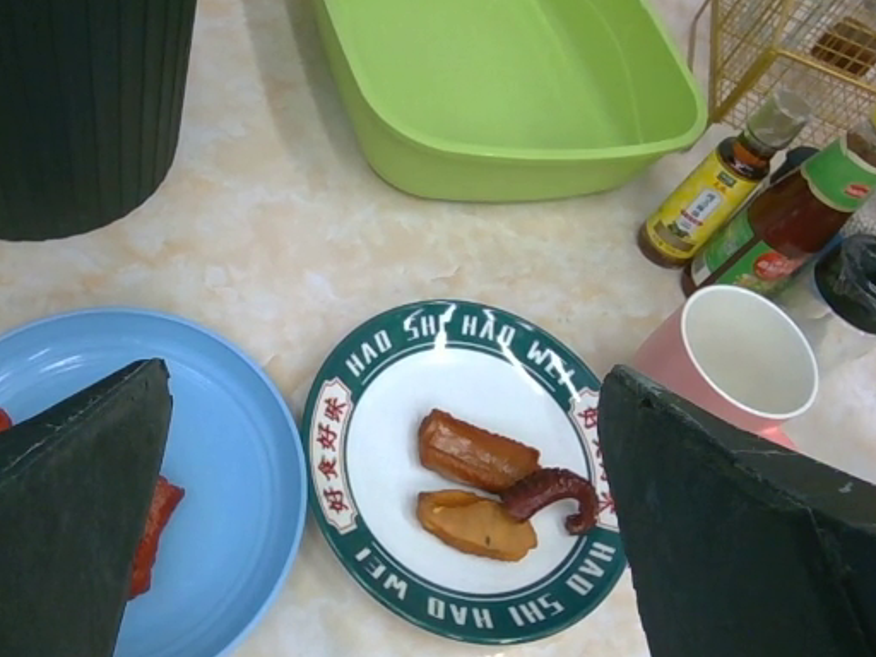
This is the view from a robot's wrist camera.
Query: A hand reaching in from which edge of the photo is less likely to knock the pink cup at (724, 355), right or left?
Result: left
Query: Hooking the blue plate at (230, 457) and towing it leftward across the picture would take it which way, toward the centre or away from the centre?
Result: away from the centre
